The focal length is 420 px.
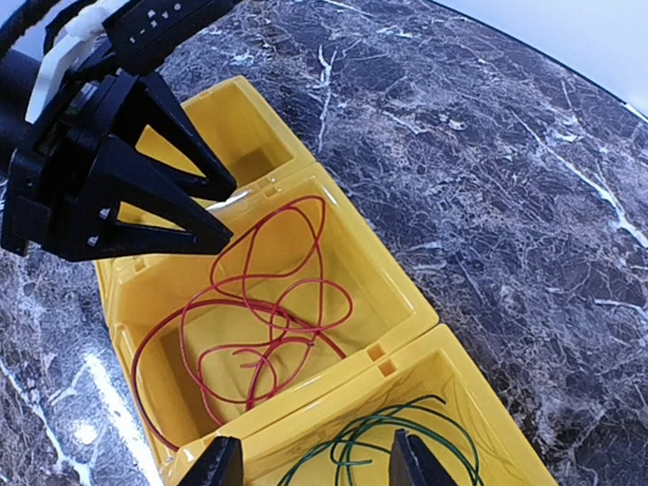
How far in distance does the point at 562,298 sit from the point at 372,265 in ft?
0.504

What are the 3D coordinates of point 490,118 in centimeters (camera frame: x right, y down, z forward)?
(15.4, -11.5, 35.3)

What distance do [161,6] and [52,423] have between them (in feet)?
1.022

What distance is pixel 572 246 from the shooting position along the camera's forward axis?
0.279 metres

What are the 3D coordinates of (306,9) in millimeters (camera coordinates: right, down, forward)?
(-21, -312, 496)

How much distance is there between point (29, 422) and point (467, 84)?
19.98 inches

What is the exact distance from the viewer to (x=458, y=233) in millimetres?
299

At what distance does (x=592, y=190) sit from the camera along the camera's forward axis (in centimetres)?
30.1

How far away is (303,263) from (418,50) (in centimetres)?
28.3

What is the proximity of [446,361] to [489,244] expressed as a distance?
13.9cm

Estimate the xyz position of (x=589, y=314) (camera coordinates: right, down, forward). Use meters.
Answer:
(0.188, 0.050, 0.252)

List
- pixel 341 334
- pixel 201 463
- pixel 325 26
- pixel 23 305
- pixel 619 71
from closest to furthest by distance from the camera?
pixel 201 463, pixel 341 334, pixel 23 305, pixel 619 71, pixel 325 26

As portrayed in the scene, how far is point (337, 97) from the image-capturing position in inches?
15.45

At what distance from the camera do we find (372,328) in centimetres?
26.9

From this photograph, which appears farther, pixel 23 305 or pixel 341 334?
pixel 23 305

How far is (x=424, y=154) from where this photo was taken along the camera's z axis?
34.1cm

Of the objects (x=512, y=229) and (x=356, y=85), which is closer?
(x=512, y=229)

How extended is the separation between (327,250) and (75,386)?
0.227 metres

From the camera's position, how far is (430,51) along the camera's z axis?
41.4cm

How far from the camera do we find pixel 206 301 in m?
0.274

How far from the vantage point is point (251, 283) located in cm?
29.0

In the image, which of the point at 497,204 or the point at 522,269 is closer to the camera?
the point at 522,269

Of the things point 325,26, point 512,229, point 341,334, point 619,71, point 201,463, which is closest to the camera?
point 201,463
